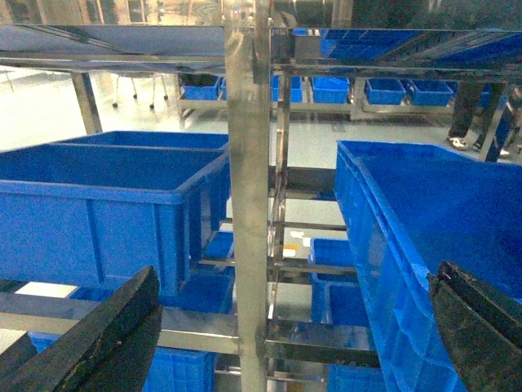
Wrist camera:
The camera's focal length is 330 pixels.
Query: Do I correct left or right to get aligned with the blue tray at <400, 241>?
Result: right
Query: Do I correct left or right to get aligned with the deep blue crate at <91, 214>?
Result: left
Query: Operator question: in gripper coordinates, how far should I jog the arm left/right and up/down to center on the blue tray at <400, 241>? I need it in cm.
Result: 13 right, then 14 down
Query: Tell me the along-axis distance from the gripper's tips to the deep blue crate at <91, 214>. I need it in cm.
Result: 32
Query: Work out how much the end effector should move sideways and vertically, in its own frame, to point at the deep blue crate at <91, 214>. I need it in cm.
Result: 26 left, then 18 down
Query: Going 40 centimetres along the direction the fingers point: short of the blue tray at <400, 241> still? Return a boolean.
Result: False
